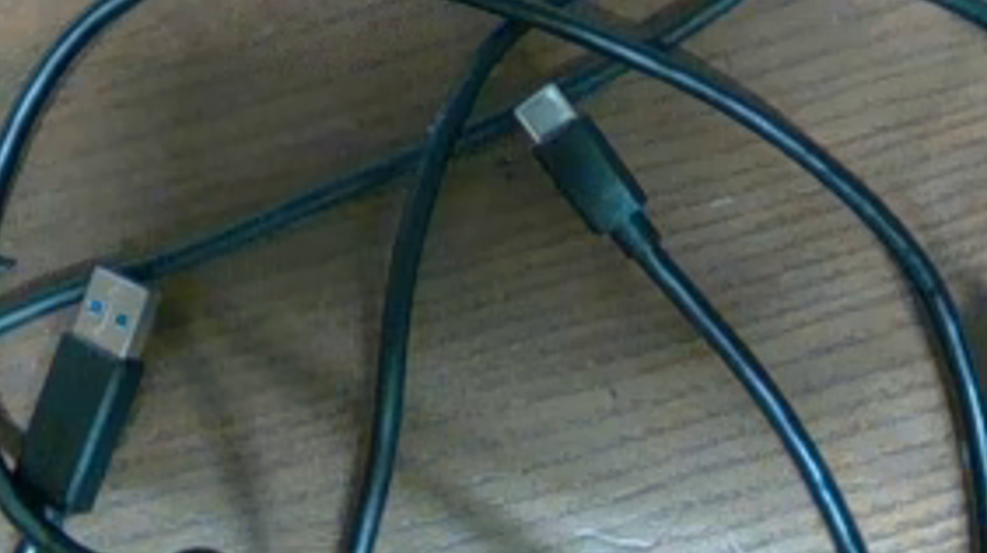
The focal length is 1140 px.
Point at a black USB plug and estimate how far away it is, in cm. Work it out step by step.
Position in the image: (85, 400)
Edge pixels: (47, 504), (131, 281)
Span in the image = sqrt((131 - 47)^2 + (504 - 281)^2) = 238 px
Real span: about 3.9 cm
Depth = focal length * real span / span in the image = 1140 * 3.9 / 238 = 18.7 cm
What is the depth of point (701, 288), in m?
0.198
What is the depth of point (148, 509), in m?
0.193
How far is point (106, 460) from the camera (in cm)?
18.6
